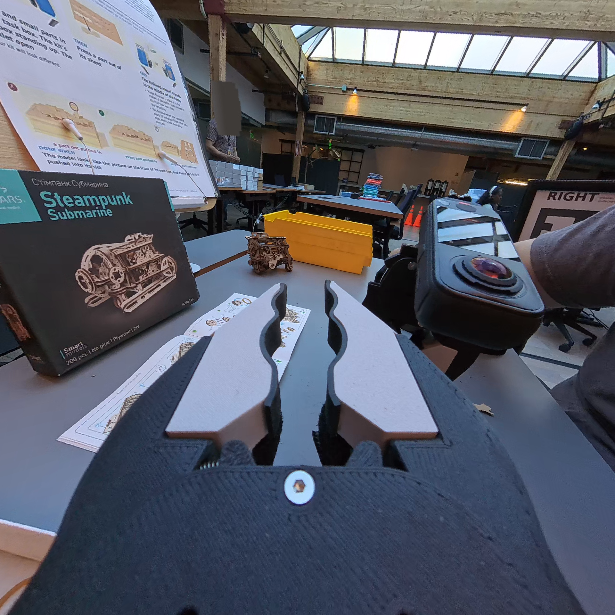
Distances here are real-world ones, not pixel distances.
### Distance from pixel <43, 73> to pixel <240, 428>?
43.4 cm

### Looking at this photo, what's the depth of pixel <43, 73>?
27.3 cm

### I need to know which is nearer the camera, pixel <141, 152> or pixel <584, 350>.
pixel <141, 152>

